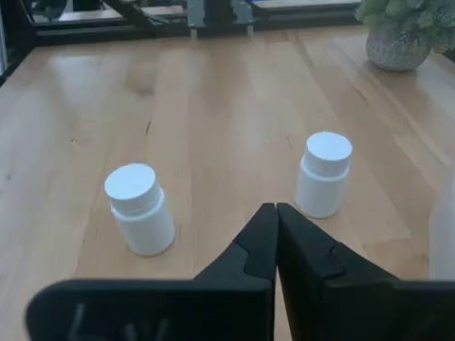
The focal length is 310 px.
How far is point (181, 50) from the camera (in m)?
0.543
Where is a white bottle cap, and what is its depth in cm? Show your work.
Location: (132, 188)
Opposite edges: (109, 198), (155, 180)
Span in the image = √((155 − 109)² + (198 − 180)²) = 49 px
Real span ≈ 3.3 cm
Depth = focal length × real span / span in the image = 310 × 3.3 / 49 = 20.9 cm
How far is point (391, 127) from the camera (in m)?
0.373
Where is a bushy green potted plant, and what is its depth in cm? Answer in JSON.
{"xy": [414, 25], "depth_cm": 39.4}
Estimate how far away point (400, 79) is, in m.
0.458
